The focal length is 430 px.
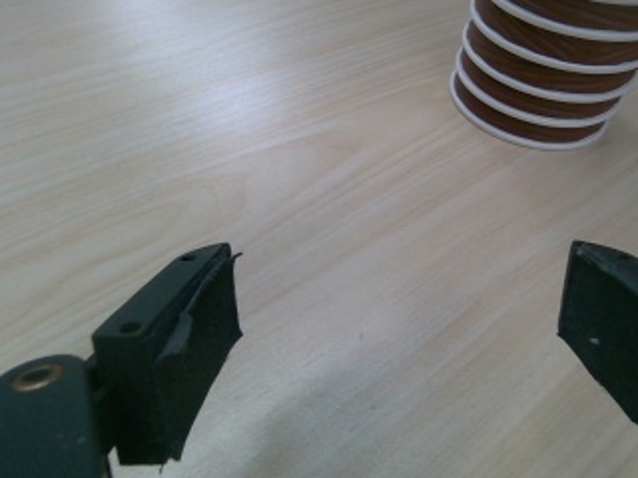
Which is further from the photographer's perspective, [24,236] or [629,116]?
[629,116]

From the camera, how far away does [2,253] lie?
0.570ft

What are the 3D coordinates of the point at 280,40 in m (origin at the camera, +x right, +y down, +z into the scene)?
(-0.023, -0.122, 0.268)

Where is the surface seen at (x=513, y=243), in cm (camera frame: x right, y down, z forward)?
(8.1, 0.2, 17.4)

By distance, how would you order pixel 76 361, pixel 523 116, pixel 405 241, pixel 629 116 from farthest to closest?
pixel 629 116 → pixel 523 116 → pixel 405 241 → pixel 76 361

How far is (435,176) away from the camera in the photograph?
19.8 centimetres

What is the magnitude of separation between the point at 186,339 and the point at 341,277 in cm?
9.6

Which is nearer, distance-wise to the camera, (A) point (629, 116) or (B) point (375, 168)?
(B) point (375, 168)

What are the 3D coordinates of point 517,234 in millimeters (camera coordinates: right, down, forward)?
(84, -2, 177)

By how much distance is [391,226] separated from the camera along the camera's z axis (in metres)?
0.180

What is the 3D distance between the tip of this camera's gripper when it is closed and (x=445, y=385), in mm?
54

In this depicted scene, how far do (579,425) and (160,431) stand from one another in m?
0.127

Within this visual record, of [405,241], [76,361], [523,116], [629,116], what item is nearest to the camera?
[76,361]

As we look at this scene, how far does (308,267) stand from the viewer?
16.8 cm

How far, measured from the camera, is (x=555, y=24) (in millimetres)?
166

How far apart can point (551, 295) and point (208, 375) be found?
132 millimetres

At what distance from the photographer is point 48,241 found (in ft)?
0.580

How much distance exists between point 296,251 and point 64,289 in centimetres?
8.4

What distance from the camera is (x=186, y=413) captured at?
7.7 cm

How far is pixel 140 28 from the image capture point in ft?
0.904

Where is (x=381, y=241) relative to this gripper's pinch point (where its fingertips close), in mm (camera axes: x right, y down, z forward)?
(6, -6, 63)

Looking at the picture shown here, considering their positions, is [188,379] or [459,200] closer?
[188,379]

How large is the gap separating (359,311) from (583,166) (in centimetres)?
13.9

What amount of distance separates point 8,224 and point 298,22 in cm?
20.0

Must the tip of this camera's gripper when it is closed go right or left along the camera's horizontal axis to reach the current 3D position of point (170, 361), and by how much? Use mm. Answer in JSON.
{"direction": "left", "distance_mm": 43}

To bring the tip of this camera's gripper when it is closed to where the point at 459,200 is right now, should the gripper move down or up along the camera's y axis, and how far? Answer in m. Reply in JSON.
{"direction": "up", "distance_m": 0.025}

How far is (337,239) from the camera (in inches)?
6.93
